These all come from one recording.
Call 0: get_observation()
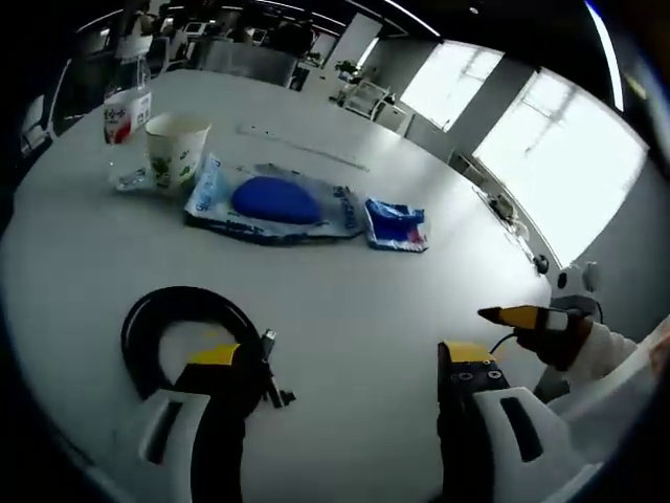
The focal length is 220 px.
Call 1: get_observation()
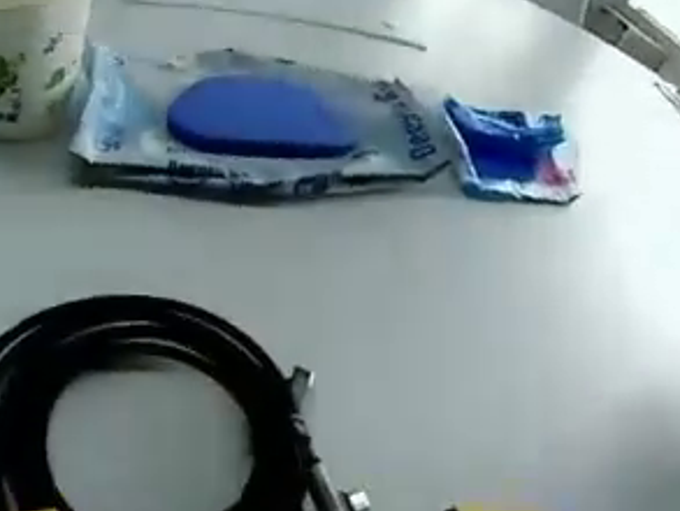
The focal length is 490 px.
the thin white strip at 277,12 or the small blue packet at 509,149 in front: the small blue packet
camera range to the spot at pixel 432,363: 0.2 m
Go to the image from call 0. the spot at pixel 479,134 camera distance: 2.1 m
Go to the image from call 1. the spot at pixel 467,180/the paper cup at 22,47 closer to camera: the paper cup at 22,47
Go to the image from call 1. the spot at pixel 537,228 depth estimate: 0.3 m
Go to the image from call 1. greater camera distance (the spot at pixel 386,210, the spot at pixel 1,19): the spot at pixel 386,210
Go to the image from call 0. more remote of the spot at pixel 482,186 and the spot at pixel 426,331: the spot at pixel 482,186
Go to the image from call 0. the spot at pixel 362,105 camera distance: 2.7 m
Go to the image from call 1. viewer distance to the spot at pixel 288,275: 0.2 m
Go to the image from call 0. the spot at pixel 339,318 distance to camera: 0.2 m
